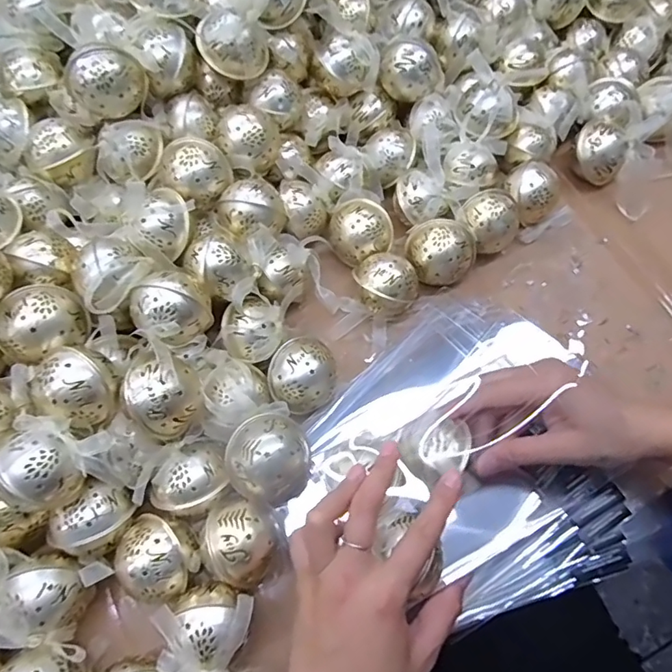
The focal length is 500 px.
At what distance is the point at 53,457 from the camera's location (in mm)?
320

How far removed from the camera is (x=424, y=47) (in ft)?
1.524

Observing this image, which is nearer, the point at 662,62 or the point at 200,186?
the point at 200,186

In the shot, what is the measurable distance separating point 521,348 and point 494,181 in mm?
169

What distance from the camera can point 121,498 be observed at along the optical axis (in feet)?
1.175

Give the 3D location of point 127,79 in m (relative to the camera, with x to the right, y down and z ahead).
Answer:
(-0.166, -0.205, 0.403)

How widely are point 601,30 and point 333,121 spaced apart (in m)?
0.312

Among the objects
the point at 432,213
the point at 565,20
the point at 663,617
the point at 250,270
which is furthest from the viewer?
the point at 663,617

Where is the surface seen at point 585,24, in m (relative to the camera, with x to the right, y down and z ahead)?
(0.268, -0.335, 0.542)

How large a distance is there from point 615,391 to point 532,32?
14.99 inches

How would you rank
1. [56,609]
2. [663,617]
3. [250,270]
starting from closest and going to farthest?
[56,609]
[250,270]
[663,617]

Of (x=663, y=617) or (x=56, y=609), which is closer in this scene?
(x=56, y=609)

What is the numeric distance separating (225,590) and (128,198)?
0.948 ft

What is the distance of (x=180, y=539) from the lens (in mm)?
344

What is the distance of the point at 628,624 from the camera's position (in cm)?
103.7

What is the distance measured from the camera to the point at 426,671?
0.974ft

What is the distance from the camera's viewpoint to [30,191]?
41.7 cm

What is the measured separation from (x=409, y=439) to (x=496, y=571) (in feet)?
0.401

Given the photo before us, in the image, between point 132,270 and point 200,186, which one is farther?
point 200,186

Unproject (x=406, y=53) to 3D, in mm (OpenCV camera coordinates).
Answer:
(64, -258, 461)

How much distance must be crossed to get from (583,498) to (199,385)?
30.2cm

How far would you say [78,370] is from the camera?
33.6 centimetres

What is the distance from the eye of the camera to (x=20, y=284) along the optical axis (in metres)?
0.371
